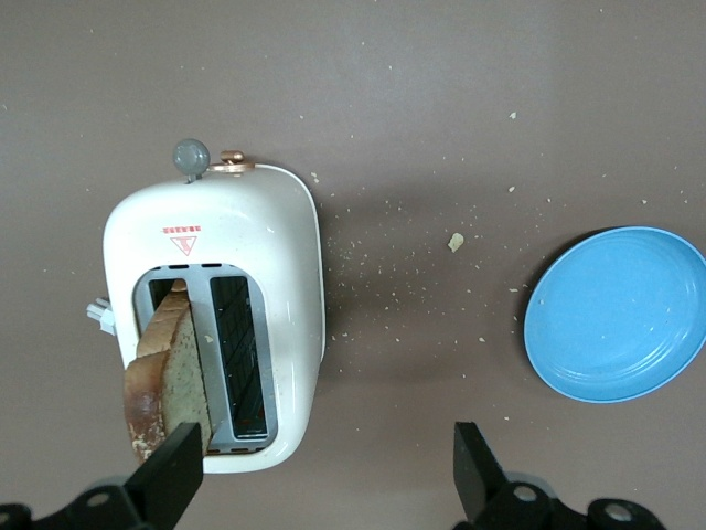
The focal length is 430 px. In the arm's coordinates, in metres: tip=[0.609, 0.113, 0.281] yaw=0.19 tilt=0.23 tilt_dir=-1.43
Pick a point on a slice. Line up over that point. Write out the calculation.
Slice: at (162, 392)
Where the gripper would land: (349, 242)
Gap right in the image ≈ -0.097 m
Gap up in the image ≈ -0.025 m
Image right, in the arm's axes = (cos(yaw), sin(yaw)) = (cos(0.19), sin(0.19)) = (0.982, 0.189)
Image up, in the arm's axes = (-sin(yaw), cos(yaw)) = (-0.189, 0.982)
Move = gap right · image right + gap up · image up = -0.097 · (0.982, 0.189) + (-0.025) · (-0.189, 0.982) = (-0.091, -0.043) m
Goal = tip + move = (0.609, 0.113) + (-0.091, -0.043) = (0.518, 0.070) m
Length of the move = √((-0.091)² + (-0.043)²) = 0.101 m
Lined up to begin with (within 0.02 m)? 0.101 ≥ 0.02, so no
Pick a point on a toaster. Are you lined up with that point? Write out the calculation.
Toaster: at (232, 229)
Where the gripper would land: (349, 242)
Gap right in the image ≈ -0.068 m
Gap up in the image ≈ 0.052 m
Image right, in the arm's axes = (cos(yaw), sin(yaw)) = (cos(0.19), sin(0.19)) = (0.982, 0.189)
Image up, in the arm's axes = (-sin(yaw), cos(yaw)) = (-0.189, 0.982)
Move = gap right · image right + gap up · image up = -0.068 · (0.982, 0.189) + 0.052 · (-0.189, 0.982) = (-0.077, 0.038) m
Goal = tip + move = (0.609, 0.113) + (-0.077, 0.038) = (0.532, 0.151) m
Length of the move = √((-0.077)² + 0.038²) = 0.086 m
Lined up (within 0.02 m)? 0.086 ≥ 0.02, so no
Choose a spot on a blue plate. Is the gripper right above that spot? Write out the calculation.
Blue plate: at (616, 317)
Where the gripper would land: (349, 242)
Gap right in the image ≈ 0.288 m
Gap up in the image ≈ -0.086 m
Image right, in the arm's axes = (cos(yaw), sin(yaw)) = (cos(0.19), sin(0.19)) = (0.982, 0.189)
Image up, in the arm's axes = (-sin(yaw), cos(yaw)) = (-0.189, 0.982)
Move = gap right · image right + gap up · image up = 0.288 · (0.982, 0.189) + (-0.086) · (-0.189, 0.982) = (0.299, -0.030) m
Goal = tip + move = (0.609, 0.113) + (0.299, -0.030) = (0.908, 0.083) m
Length of the move = √(0.299² + (-0.030)²) = 0.301 m
Lined up (within 0.02 m)? 0.301 ≥ 0.02, so no
